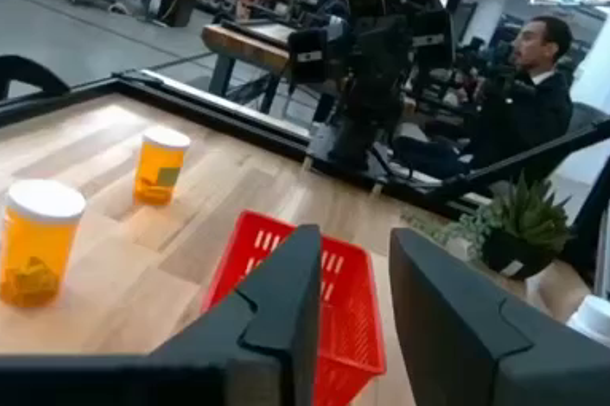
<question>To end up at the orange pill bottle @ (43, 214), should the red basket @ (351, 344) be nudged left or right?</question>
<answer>left</answer>
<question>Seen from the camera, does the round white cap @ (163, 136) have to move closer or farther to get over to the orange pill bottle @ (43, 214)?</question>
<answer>closer</answer>
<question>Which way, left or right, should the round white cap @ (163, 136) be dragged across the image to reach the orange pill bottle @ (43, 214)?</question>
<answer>left</answer>
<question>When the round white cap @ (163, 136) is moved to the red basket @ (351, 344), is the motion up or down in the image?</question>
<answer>down</answer>
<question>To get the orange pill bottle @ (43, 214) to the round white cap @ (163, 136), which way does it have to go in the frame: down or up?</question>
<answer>up</answer>
